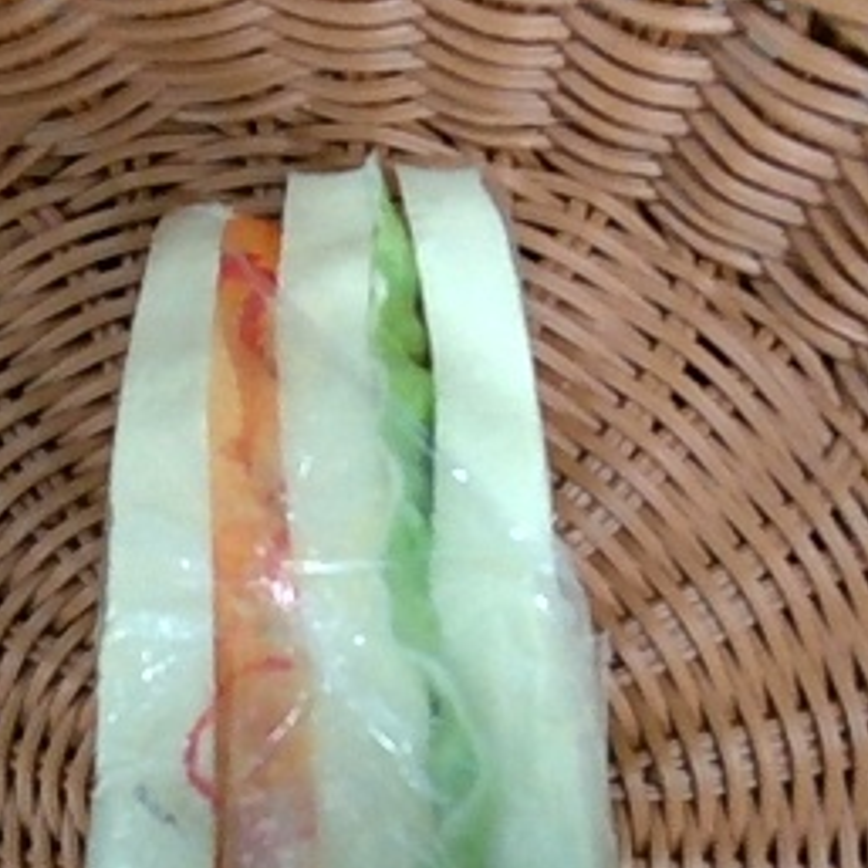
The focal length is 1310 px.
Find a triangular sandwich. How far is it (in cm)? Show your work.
Pixel: (332, 798)
Edges: (96, 732), (606, 732)
Span in the image = 606 - 96 = 510 px
Physical span: about 5.2 cm
Depth = focal length * physical span / span in the image = 1310 * 5.2 / 510 = 13.4 cm
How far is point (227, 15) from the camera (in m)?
0.17
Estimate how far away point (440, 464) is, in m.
0.14
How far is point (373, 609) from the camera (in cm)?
13.3
